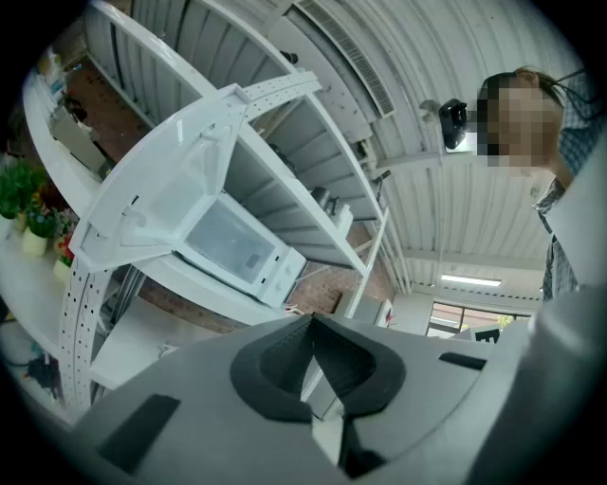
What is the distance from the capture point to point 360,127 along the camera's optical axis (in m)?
1.054

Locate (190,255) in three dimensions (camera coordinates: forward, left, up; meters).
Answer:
(0.381, 0.376, -0.042)

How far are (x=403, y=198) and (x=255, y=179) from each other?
203.1cm

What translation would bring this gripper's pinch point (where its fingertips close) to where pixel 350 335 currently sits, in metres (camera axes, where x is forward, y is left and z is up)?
(-0.039, -0.016, 0.000)

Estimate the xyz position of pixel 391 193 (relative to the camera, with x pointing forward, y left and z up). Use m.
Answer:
(1.826, -1.193, 0.697)

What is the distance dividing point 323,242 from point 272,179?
1.390 feet

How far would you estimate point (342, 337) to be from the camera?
0.234 feet

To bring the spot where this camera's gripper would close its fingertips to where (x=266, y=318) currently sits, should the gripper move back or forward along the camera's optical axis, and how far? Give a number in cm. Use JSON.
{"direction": "forward", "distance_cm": 35.3}

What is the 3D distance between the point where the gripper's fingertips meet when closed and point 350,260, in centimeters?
66.7

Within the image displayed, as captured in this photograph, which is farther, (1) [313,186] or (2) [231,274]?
(1) [313,186]

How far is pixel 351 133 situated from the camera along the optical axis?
44.48 inches

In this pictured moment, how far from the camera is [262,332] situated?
0.247 ft

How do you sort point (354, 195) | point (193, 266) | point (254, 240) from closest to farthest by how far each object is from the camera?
point (193, 266)
point (254, 240)
point (354, 195)

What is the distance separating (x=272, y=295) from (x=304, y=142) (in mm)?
835

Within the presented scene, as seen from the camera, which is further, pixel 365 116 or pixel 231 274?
pixel 365 116

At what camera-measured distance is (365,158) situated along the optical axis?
50.49 inches

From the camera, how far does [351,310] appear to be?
764 millimetres

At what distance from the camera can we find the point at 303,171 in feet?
3.133

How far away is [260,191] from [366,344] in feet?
2.226

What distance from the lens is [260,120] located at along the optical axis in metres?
0.730

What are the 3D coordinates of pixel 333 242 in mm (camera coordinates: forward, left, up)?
(659, -119, -4)

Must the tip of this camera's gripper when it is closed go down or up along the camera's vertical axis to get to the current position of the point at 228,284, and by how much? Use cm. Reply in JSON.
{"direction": "down", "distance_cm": 10.6}

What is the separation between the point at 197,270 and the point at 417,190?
228.2cm

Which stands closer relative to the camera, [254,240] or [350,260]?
[254,240]

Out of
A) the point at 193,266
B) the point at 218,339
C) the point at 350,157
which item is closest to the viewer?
the point at 218,339

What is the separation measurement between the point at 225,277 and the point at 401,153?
1.913m

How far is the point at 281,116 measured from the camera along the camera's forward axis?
2.107 feet
